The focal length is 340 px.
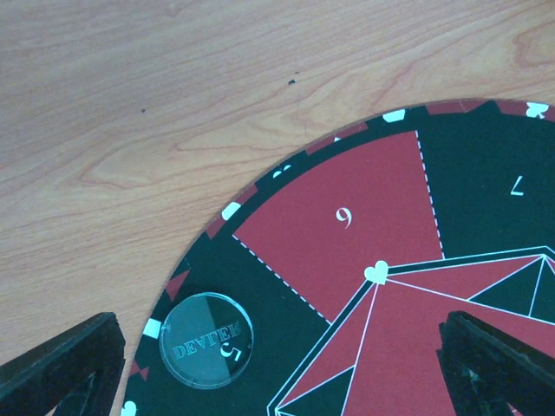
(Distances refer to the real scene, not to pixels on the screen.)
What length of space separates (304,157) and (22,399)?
193mm

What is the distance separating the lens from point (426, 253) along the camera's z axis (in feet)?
0.736

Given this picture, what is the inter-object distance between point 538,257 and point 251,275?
0.191 meters

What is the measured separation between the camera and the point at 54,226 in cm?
23.2

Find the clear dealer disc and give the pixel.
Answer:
(206, 340)

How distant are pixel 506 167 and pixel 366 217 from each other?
10.1 cm

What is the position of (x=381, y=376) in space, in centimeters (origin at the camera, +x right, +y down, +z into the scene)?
(7.1, 11.0, 22.2)

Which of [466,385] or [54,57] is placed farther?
[54,57]

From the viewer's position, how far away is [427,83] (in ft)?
0.758

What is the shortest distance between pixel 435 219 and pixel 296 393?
14.7cm

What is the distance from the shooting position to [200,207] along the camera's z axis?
0.755ft

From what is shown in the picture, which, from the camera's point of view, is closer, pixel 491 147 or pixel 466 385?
pixel 466 385

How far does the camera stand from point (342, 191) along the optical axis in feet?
0.744

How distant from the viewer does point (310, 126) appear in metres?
0.231

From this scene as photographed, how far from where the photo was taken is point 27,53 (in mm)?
236

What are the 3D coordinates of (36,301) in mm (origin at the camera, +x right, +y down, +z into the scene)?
(-163, 63, 230)

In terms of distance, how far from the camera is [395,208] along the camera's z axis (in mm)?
226
